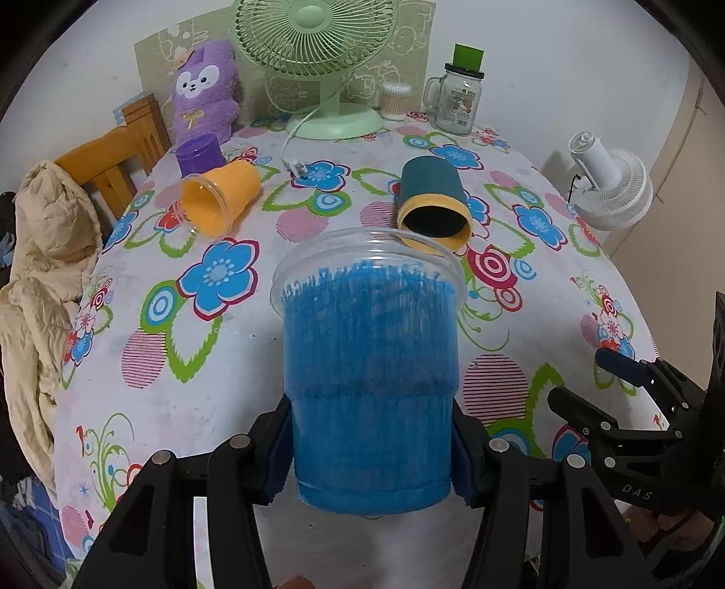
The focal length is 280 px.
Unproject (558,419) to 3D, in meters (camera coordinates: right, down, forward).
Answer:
(0.154, 0.082, 0.171)

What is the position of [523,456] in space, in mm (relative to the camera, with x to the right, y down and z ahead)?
(49, 43, 68)

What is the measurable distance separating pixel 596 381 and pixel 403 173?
281 millimetres

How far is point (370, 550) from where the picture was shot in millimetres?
126

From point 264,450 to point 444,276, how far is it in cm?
8.3

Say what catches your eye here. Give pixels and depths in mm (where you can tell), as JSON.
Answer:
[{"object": "white fan", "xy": [607, 181]}, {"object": "purple tub", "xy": [202, 154], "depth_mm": 228}, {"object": "green fan", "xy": [317, 59]}, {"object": "cotton swab box", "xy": [394, 100], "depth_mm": 402}, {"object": "beige jacket", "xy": [41, 254]}, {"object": "orange cup", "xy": [222, 197], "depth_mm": 209}]

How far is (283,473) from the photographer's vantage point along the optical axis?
81mm

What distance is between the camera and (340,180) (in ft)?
1.008

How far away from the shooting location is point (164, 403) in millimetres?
165

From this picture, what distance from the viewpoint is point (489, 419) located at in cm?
17.3

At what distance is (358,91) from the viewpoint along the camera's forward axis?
0.436 metres

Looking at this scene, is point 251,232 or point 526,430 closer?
point 526,430

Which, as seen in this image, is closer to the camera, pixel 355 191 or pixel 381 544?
pixel 381 544

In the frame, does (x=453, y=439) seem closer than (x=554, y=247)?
Yes

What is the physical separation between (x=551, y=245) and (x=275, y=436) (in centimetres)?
33.9

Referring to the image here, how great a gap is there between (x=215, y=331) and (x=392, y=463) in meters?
0.181

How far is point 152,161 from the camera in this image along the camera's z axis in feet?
1.291

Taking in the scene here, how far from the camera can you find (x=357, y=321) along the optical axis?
82mm
